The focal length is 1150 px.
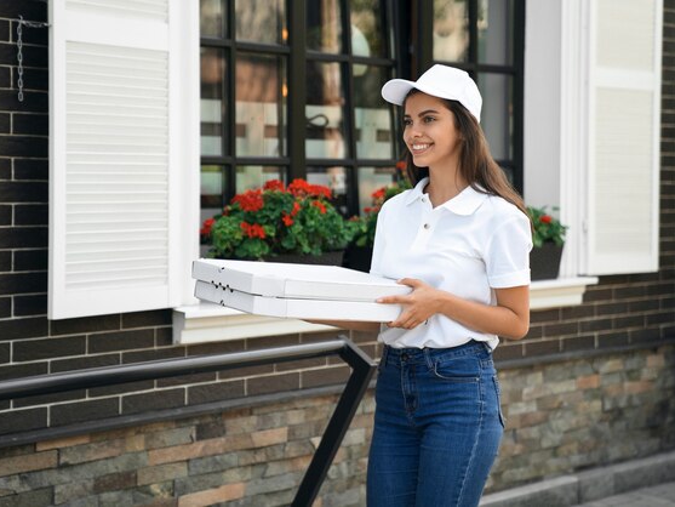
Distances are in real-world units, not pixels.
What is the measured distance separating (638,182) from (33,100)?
127 inches

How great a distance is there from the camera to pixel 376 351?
4.95m

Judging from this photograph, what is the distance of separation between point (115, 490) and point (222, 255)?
98 cm

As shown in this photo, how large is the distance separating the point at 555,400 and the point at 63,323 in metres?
2.68

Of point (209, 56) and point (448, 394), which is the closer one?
point (448, 394)

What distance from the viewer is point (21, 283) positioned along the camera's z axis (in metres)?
3.85

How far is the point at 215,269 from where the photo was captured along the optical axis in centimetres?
246

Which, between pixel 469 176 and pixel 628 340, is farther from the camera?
pixel 628 340

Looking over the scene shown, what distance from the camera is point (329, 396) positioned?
4.77 metres

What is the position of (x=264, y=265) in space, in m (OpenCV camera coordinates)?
(-0.16, 0.03, 2.50)

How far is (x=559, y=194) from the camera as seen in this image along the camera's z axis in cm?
561

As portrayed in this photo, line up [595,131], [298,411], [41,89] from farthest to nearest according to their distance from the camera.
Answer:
1. [595,131]
2. [298,411]
3. [41,89]

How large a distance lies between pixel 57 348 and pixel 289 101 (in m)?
1.60

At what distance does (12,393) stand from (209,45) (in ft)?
9.11

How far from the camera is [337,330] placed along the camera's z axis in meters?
4.84

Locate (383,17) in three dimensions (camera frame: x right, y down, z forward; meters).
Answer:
(0.21, -1.09, 5.35)

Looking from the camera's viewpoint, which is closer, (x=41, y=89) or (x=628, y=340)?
(x=41, y=89)

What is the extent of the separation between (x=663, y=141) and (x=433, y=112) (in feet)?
12.4

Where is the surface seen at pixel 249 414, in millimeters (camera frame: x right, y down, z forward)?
(-346, 628, 4502)

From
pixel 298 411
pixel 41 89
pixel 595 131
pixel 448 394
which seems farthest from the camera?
pixel 595 131

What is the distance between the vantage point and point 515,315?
8.60 ft

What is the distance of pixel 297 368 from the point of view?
466cm

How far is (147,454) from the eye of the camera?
4.20 m
